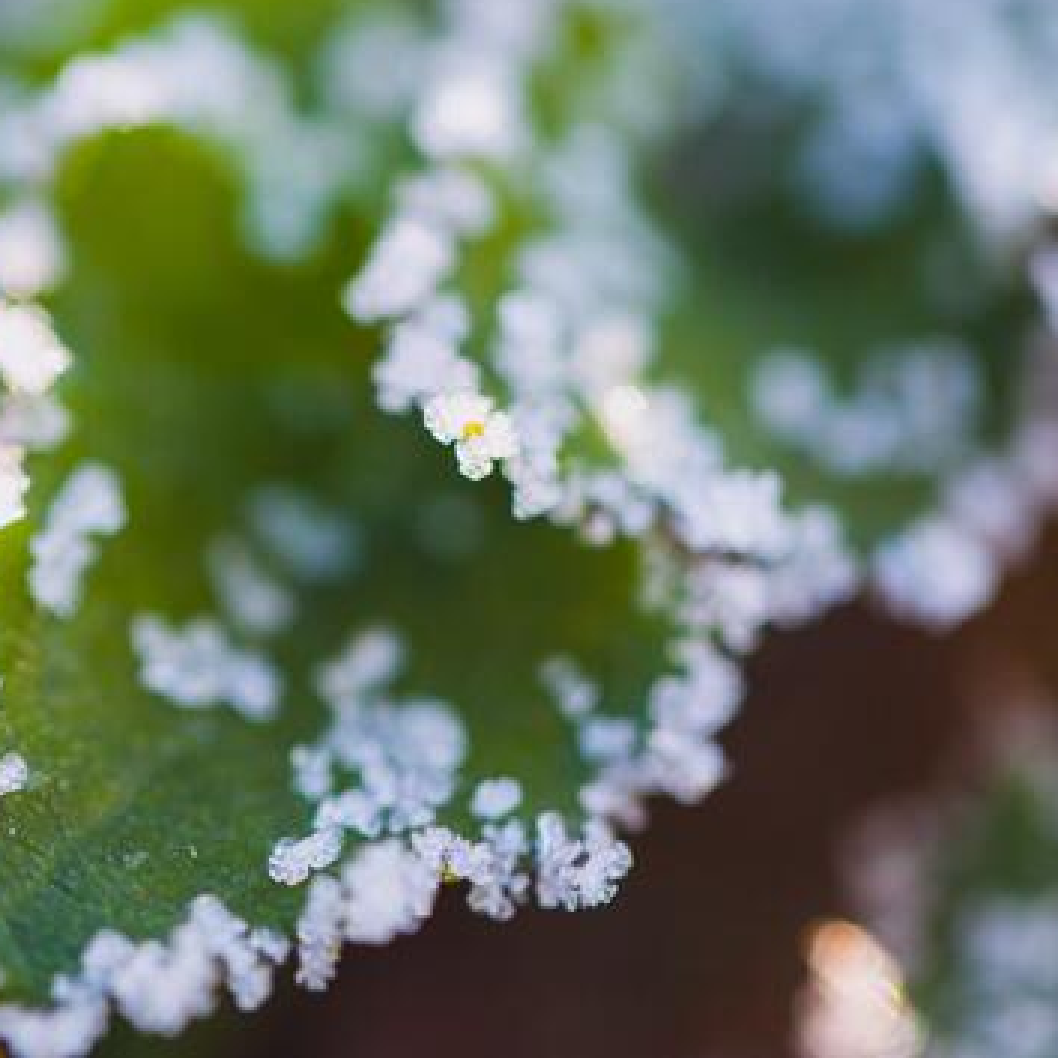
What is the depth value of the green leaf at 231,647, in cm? Approximately 7.4 centimetres.
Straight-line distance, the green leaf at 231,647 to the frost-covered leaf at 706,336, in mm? Straight line: 17 millimetres.
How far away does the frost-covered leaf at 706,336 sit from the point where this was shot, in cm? Somewhere near 8.3 centimetres.
